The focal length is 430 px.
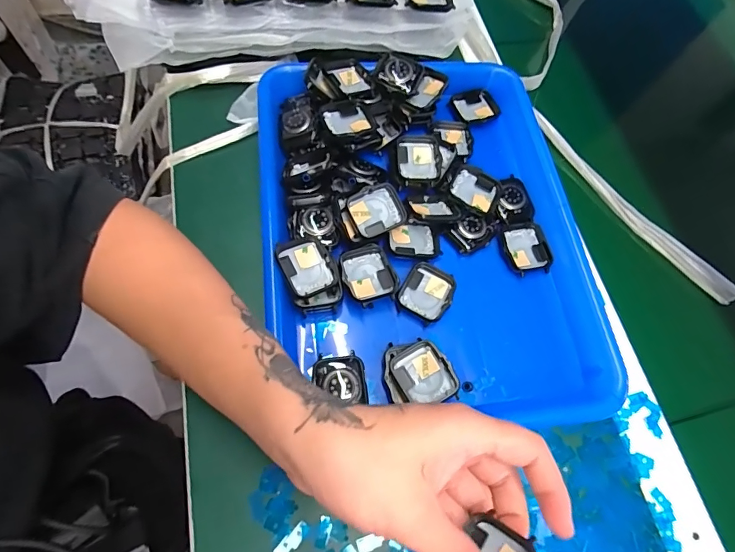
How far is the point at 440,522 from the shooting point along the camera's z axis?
0.196m

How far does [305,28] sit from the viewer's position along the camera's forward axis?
398 mm

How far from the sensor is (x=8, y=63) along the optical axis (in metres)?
1.046

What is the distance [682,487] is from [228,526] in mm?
315

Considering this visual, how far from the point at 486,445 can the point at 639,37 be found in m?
2.409

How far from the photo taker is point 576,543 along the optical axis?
28.1cm

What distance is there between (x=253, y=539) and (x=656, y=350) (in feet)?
1.465

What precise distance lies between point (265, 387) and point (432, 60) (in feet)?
1.155

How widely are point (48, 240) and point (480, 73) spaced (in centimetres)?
37.6

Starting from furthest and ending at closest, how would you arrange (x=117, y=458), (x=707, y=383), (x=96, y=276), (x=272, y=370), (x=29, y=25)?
(x=29, y=25), (x=707, y=383), (x=117, y=458), (x=96, y=276), (x=272, y=370)

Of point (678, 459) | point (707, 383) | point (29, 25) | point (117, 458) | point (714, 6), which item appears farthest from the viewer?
point (714, 6)

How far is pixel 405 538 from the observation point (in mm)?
192

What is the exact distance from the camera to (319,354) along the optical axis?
1.008 feet

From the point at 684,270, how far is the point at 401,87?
0.300m

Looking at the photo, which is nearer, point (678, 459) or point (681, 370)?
point (678, 459)

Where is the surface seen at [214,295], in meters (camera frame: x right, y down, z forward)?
(-0.092, 0.012, 0.255)

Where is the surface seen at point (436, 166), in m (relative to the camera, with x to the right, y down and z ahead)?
(0.059, -0.093, 0.365)

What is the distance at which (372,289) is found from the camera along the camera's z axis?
323mm

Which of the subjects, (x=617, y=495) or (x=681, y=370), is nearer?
(x=617, y=495)

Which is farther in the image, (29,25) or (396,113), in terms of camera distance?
(29,25)

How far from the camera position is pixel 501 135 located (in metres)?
0.408

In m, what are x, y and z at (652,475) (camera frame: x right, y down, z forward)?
(0.204, 0.142, 0.304)

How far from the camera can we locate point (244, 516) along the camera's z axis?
0.893 ft
